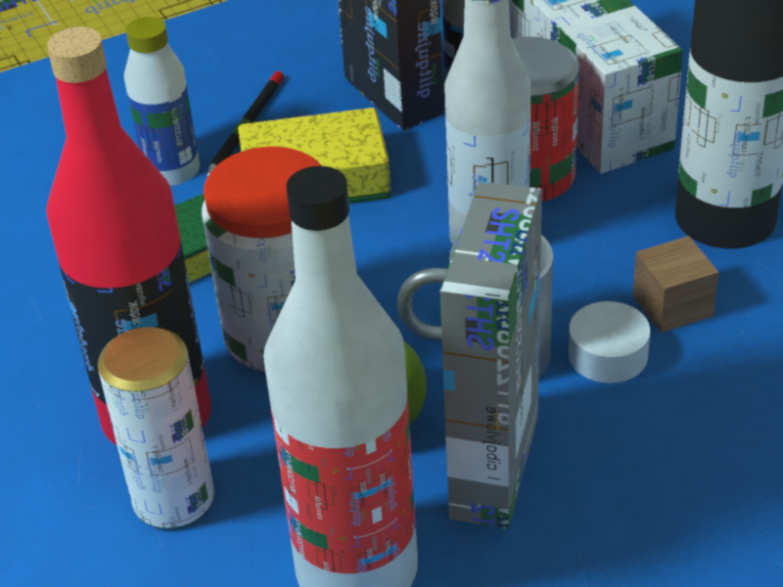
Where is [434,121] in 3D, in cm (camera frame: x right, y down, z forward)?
(3.5, -14.2, 131.2)

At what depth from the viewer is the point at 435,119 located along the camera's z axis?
131.4cm

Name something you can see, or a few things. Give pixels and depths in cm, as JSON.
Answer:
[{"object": "bottle", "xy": [160, 101], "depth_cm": 121.2}, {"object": "pen", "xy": [247, 118], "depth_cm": 131.3}]

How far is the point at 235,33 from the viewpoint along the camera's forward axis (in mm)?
1424

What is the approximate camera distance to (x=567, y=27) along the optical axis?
1.23m

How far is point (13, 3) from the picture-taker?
301.9 cm

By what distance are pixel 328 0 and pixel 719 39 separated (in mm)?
491

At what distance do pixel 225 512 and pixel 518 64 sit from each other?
362 mm

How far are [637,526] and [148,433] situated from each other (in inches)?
12.16

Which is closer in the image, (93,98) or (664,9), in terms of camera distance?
(93,98)

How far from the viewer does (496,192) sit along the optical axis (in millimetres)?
929

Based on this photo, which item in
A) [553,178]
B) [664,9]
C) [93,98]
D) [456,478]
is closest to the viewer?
[93,98]

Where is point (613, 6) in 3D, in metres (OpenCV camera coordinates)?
(0.175, -0.227, 1.252)

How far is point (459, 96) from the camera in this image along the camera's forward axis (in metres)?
1.09

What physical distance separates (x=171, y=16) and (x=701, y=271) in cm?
202.4

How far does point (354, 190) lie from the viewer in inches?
48.40

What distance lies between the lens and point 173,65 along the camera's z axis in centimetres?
120.8

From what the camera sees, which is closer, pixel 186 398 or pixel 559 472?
pixel 186 398
